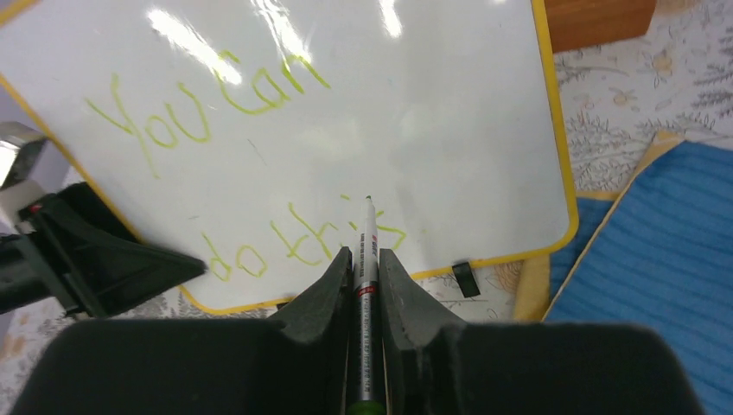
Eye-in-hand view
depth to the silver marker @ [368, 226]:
16 centimeters
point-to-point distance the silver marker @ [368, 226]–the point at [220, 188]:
17 centimeters
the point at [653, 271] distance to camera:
24 centimeters
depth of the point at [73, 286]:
28 centimeters
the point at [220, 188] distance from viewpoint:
28 centimeters
